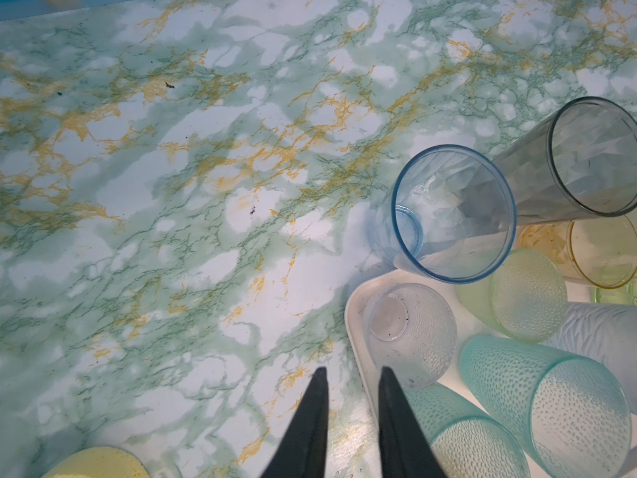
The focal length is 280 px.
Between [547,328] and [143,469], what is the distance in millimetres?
369

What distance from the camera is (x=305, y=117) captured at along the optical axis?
1.032 feet

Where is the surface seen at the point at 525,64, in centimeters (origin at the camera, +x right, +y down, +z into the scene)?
(27.2, -21.5, 32.6)

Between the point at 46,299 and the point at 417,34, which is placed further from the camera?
the point at 417,34

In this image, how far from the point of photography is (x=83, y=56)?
31.5 centimetres

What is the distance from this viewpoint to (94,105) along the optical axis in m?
0.311

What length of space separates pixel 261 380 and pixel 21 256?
24.7cm

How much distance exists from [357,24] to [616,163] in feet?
0.980

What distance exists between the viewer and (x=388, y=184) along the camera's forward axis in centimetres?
31.0

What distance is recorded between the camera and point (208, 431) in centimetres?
28.6

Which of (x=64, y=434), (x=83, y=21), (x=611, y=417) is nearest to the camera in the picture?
(x=611, y=417)

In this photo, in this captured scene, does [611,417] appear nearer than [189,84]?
Yes

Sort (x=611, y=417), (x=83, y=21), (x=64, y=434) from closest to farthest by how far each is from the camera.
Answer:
(x=611, y=417) < (x=64, y=434) < (x=83, y=21)

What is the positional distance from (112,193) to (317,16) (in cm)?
28.9

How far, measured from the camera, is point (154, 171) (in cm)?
30.6

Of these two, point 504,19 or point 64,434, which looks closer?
point 64,434

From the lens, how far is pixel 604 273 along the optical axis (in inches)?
8.81

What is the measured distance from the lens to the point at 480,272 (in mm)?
166

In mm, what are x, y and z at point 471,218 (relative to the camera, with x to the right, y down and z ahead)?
(118, -15, 202)

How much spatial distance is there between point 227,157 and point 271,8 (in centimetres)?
17.7

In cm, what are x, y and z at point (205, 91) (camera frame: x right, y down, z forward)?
(-12.2, -15.2, 31.5)

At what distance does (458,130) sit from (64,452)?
1.600 ft

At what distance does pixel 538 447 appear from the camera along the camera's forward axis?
0.576 feet
